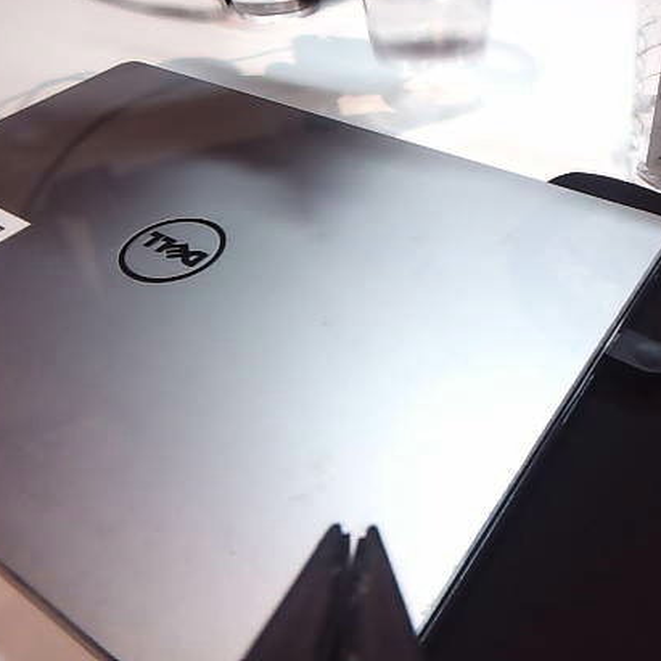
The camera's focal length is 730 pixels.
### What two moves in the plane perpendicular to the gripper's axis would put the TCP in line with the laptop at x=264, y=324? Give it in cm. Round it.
It's 5 cm left and 6 cm down in the gripper's frame.

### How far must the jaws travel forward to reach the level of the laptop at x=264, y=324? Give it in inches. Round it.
I'd say 6 in.

